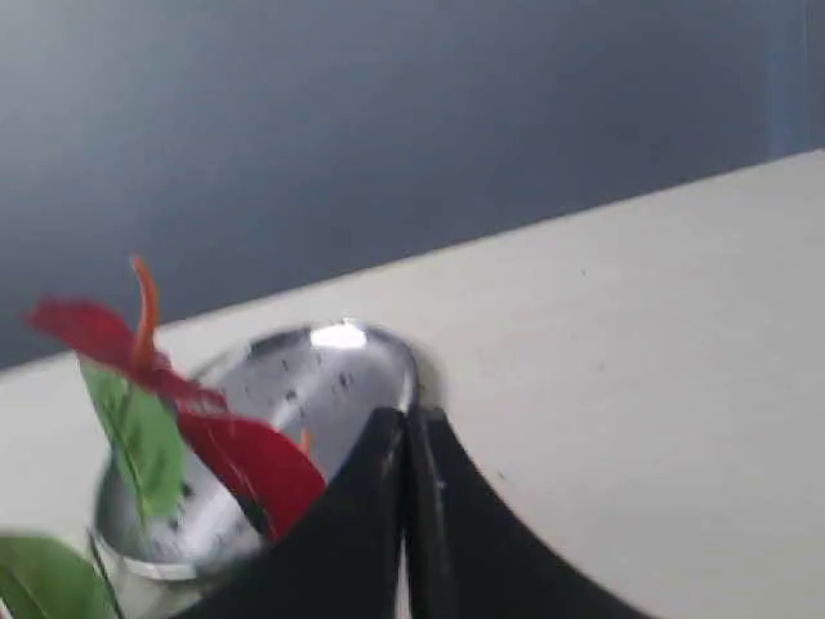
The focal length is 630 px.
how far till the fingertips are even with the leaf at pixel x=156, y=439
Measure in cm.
19.4

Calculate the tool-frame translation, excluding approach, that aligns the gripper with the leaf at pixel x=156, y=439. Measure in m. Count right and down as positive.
[-0.134, 0.127]

